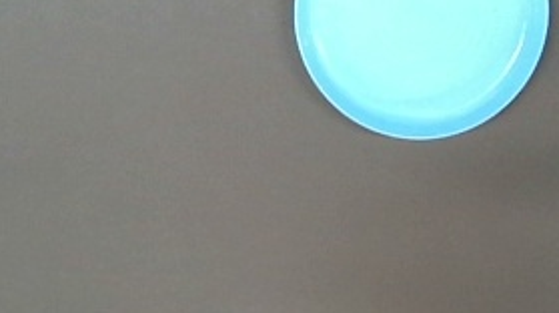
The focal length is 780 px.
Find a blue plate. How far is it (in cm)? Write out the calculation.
Location: (419, 9)
Endpoints: (295, 12), (547, 12)
Span in pixels = 547 - 295 = 252 px
Real span ≈ 18.5 cm
Distance = focal length · real span / span in pixels = 780 · 18.5 / 252 = 57.3 cm
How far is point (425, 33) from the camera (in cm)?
58.4
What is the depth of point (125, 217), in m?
0.632
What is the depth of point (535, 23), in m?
0.569
